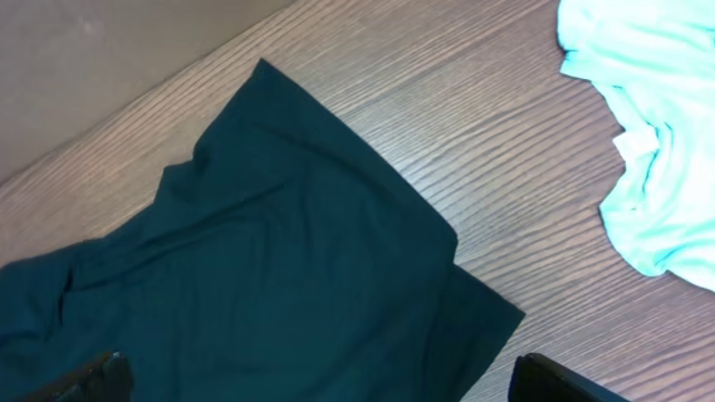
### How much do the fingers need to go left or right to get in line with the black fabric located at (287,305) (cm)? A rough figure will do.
left: 4

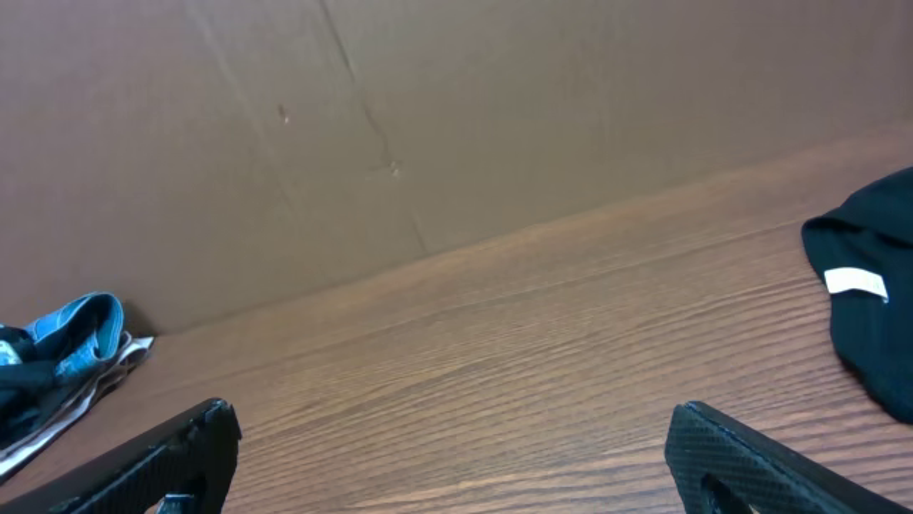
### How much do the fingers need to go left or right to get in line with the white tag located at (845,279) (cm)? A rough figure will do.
right: 29

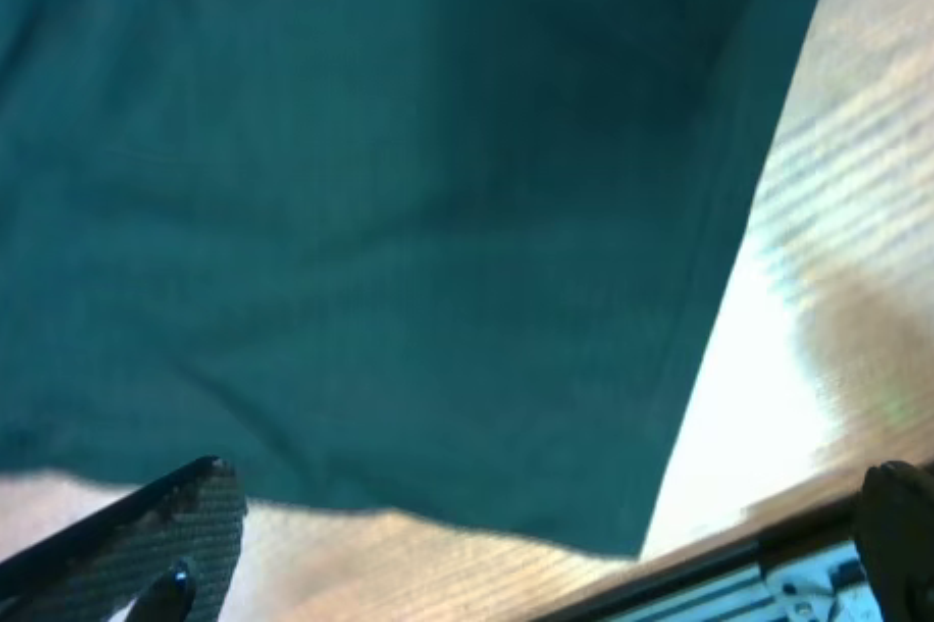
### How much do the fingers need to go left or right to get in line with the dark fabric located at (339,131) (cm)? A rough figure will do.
left: 8

